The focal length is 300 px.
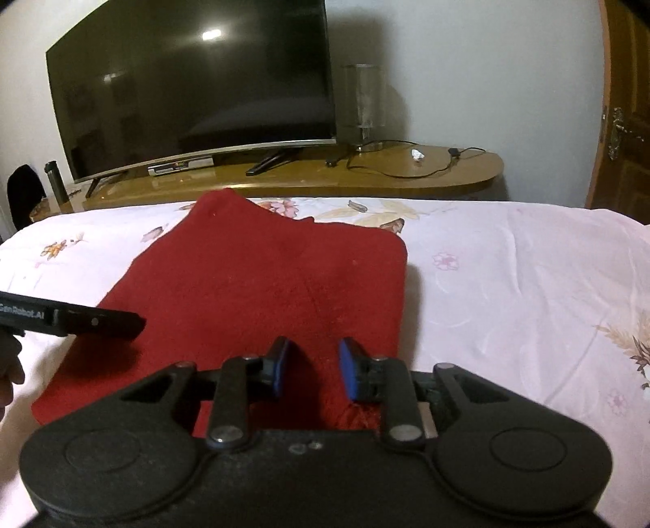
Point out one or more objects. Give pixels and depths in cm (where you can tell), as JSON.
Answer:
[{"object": "black cable", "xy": [408, 177]}, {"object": "glass lamp", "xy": [364, 105]}, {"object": "wooden TV stand", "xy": [449, 174], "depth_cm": 68.8}, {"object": "dark television", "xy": [191, 81], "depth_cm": 68.5}, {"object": "white flowered bedsheet", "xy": [507, 284], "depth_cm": 22.1}]

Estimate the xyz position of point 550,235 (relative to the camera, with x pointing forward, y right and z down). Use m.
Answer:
(0.271, 0.273, -0.046)

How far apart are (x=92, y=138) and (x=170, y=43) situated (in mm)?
526

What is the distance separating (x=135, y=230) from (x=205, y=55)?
0.610 m

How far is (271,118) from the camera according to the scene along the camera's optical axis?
73.5 centimetres

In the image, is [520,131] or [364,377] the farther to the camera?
[520,131]

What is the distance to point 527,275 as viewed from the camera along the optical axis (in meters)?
0.226

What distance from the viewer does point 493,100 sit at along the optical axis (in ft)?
2.504

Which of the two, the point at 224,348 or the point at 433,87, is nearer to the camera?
the point at 224,348

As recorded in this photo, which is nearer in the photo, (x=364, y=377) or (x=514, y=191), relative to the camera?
(x=364, y=377)

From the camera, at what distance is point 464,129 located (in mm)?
858

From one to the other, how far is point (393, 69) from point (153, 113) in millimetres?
792

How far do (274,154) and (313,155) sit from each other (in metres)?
0.113

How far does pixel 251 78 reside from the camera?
26.26 inches

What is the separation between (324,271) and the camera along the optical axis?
18.4 centimetres

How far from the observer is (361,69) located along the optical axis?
696mm

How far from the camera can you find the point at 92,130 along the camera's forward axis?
81.6 centimetres

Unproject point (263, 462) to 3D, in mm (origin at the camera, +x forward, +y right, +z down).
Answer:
(48, -10, 35)
